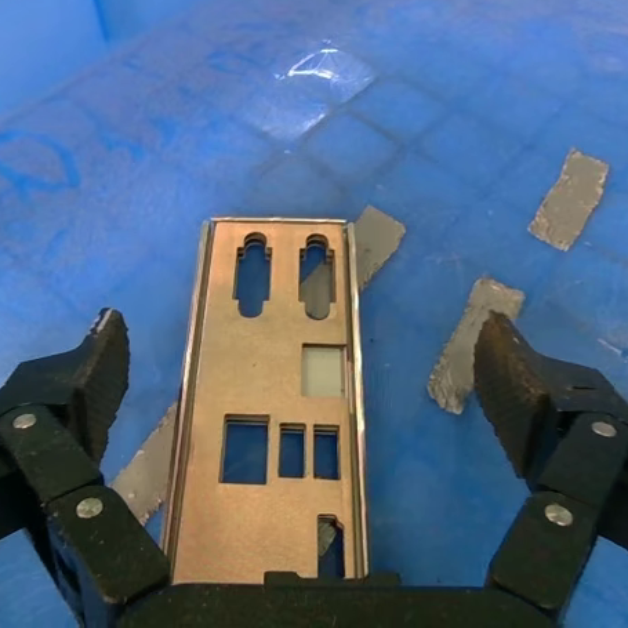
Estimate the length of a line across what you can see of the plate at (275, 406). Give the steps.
Real span ≈ 4.8 cm
Edges: (180, 400), (362, 400)
Span in pixels = 362 - 180 = 182 px
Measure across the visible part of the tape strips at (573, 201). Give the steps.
Real span ≈ 1.6 cm
Edges: (550, 189), (592, 212)
Span in pixels = sqrt((592 - 550)^2 + (212 - 189)^2) = 48 px
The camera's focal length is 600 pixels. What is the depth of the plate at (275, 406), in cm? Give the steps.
Depth = focal length * real span / span in pixels = 600 * 4.8 / 182 = 15.8 cm
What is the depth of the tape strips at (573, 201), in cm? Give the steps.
Depth = focal length * real span / span in pixels = 600 * 1.6 / 48 = 20.0 cm
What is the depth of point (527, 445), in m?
0.125
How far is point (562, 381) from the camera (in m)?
0.126
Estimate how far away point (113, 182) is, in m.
0.214
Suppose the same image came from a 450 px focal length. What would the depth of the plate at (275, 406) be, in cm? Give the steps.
Depth = focal length * real span / span in pixels = 450 * 4.8 / 182 = 11.9 cm
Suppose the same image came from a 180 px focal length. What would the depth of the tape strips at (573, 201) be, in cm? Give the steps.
Depth = focal length * real span / span in pixels = 180 * 1.6 / 48 = 6.0 cm
